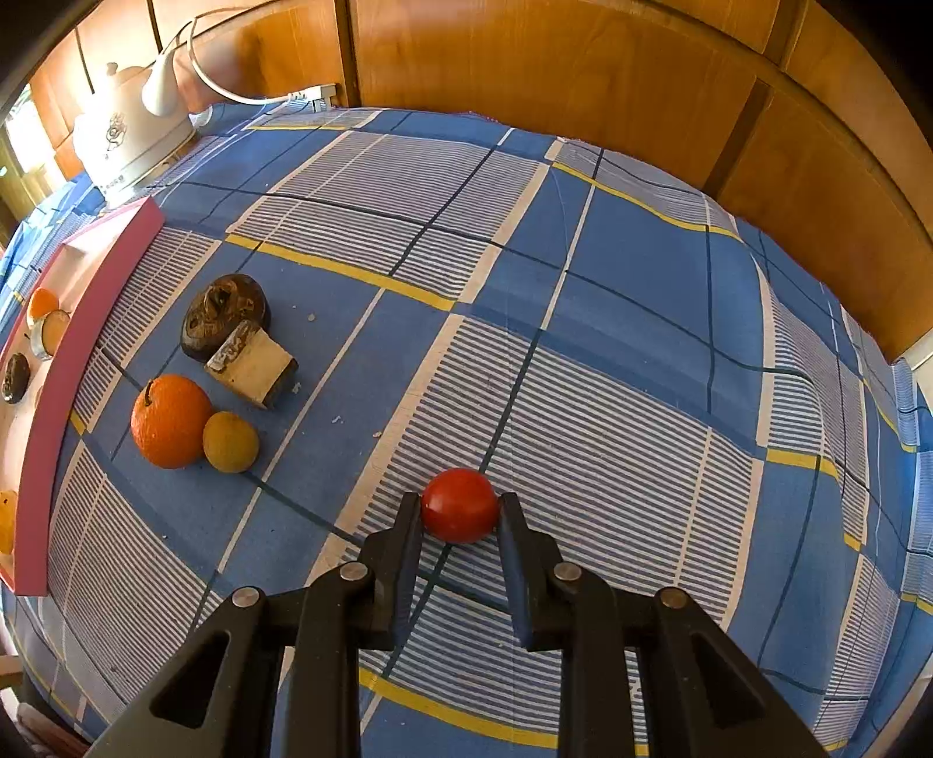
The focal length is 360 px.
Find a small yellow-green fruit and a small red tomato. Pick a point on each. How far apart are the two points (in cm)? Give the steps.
Small yellow-green fruit: pixel (231, 442), depth ≈ 11.5 cm
Small red tomato: pixel (461, 505), depth ≈ 11.1 cm
Difference in the image plane ≈ 8.8 cm
Depth difference = 11.5 - 11.1 = 0.4 cm
Distance = √(difference in the image plane² + depth difference²) = √(8.8² + 0.4²) = 8.8 cm
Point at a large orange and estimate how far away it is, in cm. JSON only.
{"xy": [171, 421], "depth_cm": 10.4}
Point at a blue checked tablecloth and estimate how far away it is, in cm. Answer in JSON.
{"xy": [613, 327], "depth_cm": 16.0}
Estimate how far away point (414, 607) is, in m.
0.112
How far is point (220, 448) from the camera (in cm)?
11.3
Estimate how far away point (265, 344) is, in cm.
12.4
